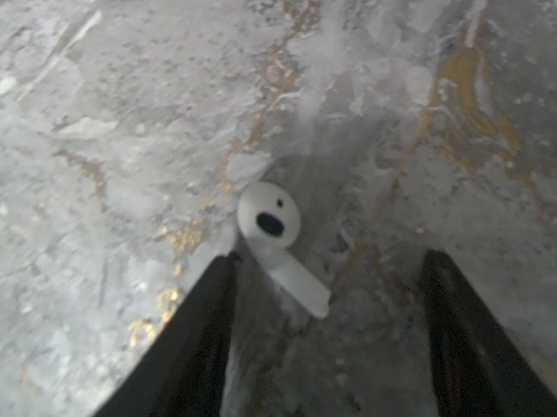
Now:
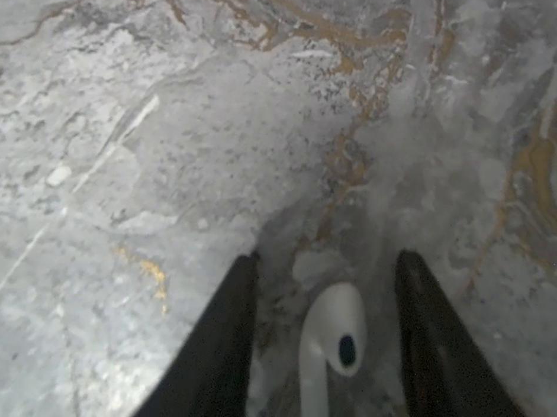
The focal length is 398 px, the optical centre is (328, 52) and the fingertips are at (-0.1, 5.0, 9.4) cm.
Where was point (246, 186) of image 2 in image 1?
[183, 93]
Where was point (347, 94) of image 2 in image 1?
[281, 8]
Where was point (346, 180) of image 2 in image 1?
[278, 87]
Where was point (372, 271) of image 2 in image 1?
[301, 171]
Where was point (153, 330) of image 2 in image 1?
[91, 227]
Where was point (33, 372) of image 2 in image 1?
out of view
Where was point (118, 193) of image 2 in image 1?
[61, 101]
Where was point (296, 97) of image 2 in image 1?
[232, 11]
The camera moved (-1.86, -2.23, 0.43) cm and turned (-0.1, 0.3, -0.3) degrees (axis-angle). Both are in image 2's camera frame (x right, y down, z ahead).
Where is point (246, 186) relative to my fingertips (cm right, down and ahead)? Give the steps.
Match in image 1: (183, 93)
Lens distortion: small
With the camera's turn undone = (183, 93) rotated by (0.1, -0.3, 0.3) degrees = (180, 92)
Disparity in y = 92 - 186 = -94 px
Pixels from centre = 92 - 52 = 40 px
Depth = (focal length * move down - pixels from centre * move ahead) / disparity = (398 * (-2.23) - 40 * 0.43) / (-94) = (-887.54 - 17.2) / (-94) = -904.74 / (-94) = 9.6 cm
Right of the camera ~ -2.0 cm
Down from the camera ~ 3.0 cm
Offset = (right, down, depth) - fingertips = (-2.0, 3.0, 9.6) - (-0.1, 5.0, 9.4) = (-1.9, -2.0, 0.2) cm
Is that point where the fingertips would close? maybe
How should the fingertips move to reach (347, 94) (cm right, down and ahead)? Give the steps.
Match in image 1: (281, 8)
Lens distortion: small
With the camera's turn undone = (281, 8) rotated by (0.1, -0.3, 0.3) degrees = (279, 7)
Disparity in y = 7 - 94 = -87 px
Pixels from centre = 7 - 52 = -45 px
Depth = (focal length * move down - pixels from centre * move ahead) / disparity = (398 * (-2.23) - (-45) * 0.43) / (-87) = (-887.54 - (-19.35)) / (-87) = -868.19 / (-87) = 10.0 cm
Right of the camera = (x - centre x) * depth / focal length = (347 - 328) * 10.0 / 398 = 0.5 cm
Down from the camera = (y - centre y) * depth / focal length = (94 - 52) * 10.0 / 398 = 1.1 cm
Offset = (right, down, depth) - fingertips = (0.5, 1.1, 10.0) - (-0.1, 5.0, 9.4) = (0.6, -3.9, 0.6) cm
Is that point where the fingertips would close? no
